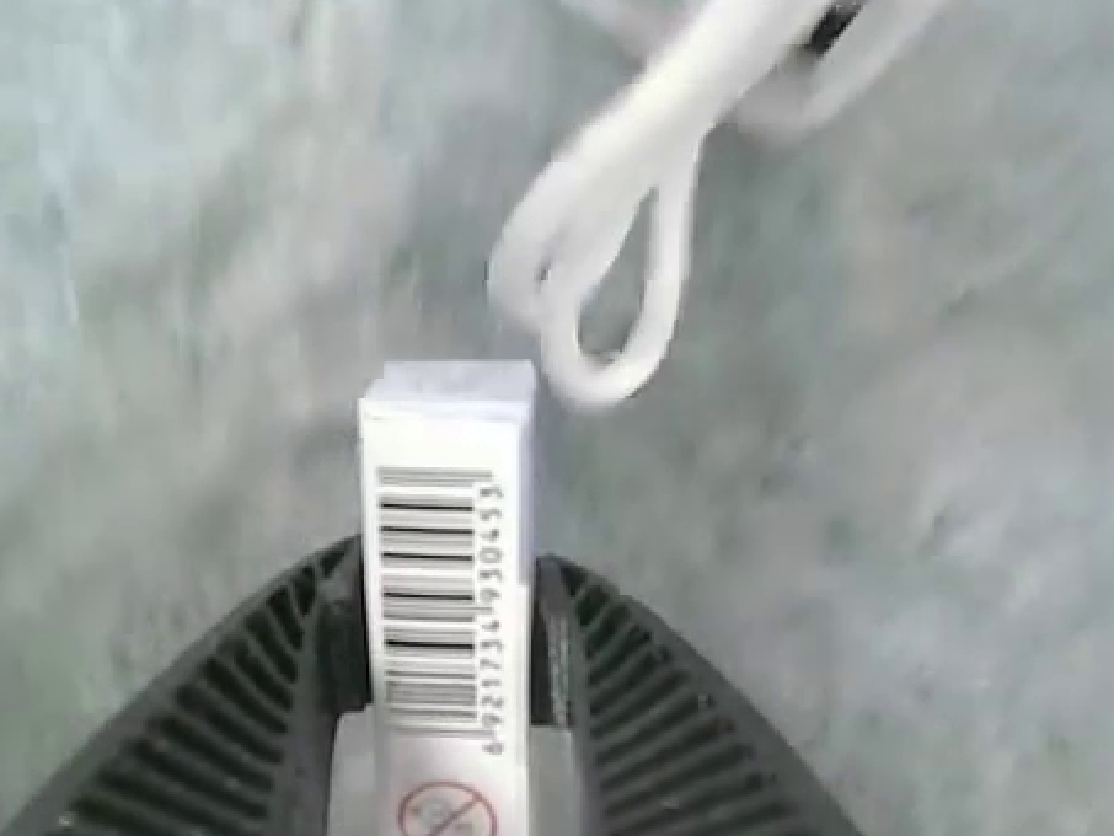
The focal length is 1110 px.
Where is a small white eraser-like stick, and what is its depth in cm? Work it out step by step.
Location: (443, 424)
Edge pixels: (370, 656), (529, 656)
Apparent size = 529 − 370 = 159 px
Real size ≈ 1.7 cm
Depth = focal length × real size ÷ apparent size = 1110 × 1.7 ÷ 159 = 11.9 cm
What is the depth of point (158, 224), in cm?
23.1
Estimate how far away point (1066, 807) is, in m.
0.217
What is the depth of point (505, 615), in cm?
12.1
